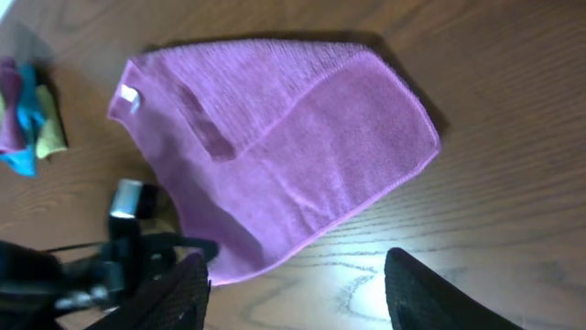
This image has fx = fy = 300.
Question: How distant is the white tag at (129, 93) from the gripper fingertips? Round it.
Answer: About 37 centimeters straight-line.

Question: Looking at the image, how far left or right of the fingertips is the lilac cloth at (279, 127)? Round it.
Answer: My estimate is 1 centimeter to the left.

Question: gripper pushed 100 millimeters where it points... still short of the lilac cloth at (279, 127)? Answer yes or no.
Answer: Yes

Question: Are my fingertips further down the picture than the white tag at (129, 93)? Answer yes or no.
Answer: Yes.

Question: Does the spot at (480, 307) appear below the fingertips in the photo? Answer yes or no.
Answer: Yes.

